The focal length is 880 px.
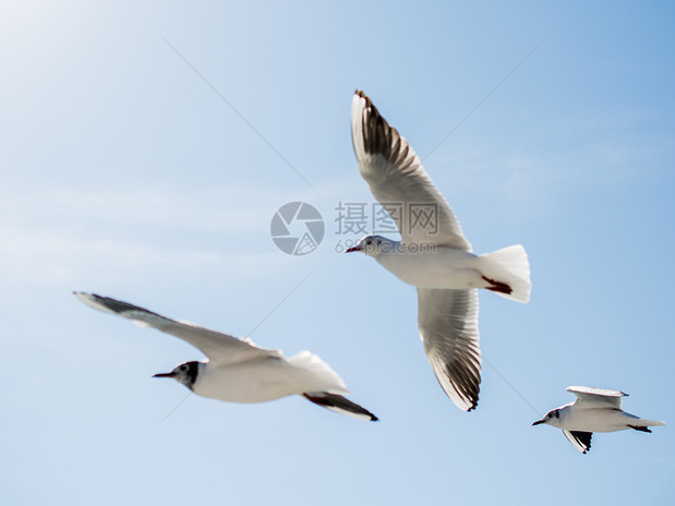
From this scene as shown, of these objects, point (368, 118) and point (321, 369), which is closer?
point (321, 369)

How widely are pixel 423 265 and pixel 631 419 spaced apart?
3586mm

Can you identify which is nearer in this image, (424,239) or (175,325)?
(175,325)

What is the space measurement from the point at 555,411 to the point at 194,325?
625 centimetres

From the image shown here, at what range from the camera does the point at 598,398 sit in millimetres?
9852

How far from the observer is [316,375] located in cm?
637

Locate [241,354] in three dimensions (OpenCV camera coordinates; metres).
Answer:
(-0.72, 0.77, 6.66)

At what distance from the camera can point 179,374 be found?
6.96 m

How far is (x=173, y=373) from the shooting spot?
6972 mm

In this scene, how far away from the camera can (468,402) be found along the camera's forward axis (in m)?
8.87

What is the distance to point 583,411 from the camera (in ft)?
33.7

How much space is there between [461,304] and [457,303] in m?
0.05

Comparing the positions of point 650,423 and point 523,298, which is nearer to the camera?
point 523,298

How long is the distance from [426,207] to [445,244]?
0.47m

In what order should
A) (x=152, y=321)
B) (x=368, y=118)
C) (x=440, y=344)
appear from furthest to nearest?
(x=440, y=344) > (x=368, y=118) > (x=152, y=321)

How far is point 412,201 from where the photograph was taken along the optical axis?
25.2ft

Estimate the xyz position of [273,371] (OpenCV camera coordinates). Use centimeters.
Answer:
(-48, 88, 660)

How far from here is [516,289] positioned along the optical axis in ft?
25.8

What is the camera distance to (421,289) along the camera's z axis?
872 centimetres

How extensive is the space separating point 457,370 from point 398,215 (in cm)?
204

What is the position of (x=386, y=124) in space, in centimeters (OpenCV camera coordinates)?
(42, -109, 742)

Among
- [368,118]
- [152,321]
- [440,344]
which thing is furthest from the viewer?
[440,344]

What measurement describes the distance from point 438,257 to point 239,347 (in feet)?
7.25
